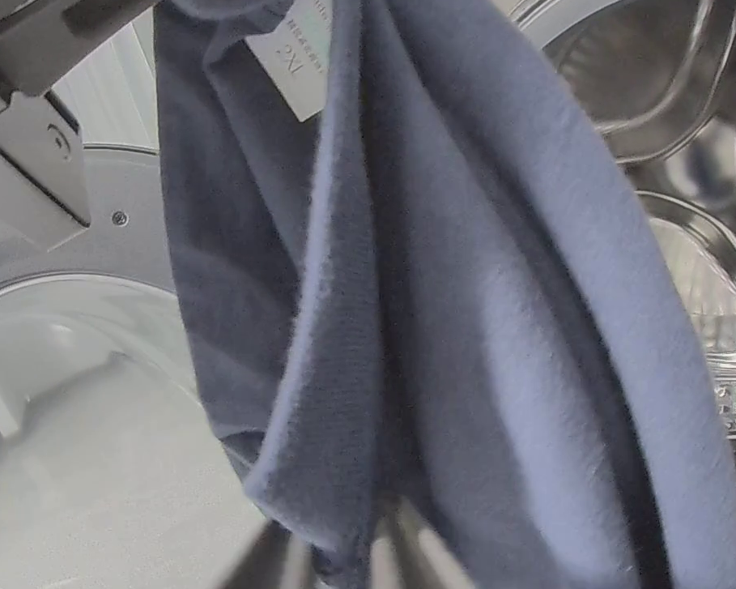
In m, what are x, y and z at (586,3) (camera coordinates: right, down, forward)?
(0.093, -0.117, 0.140)

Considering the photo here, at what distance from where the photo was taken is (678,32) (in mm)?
296

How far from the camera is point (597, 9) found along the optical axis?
0.139m

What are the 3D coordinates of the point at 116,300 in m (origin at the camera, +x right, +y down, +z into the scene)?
(-0.153, 0.006, 0.231)

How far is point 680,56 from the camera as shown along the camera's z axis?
0.307 meters

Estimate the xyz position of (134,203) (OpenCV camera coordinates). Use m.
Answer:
(-0.141, -0.054, 0.227)

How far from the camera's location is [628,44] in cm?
33.5

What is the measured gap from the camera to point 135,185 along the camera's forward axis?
0.226 meters

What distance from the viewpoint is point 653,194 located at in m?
0.394

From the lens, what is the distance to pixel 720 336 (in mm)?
391

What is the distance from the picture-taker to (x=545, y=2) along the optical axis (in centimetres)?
15.0

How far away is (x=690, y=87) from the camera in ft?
1.035
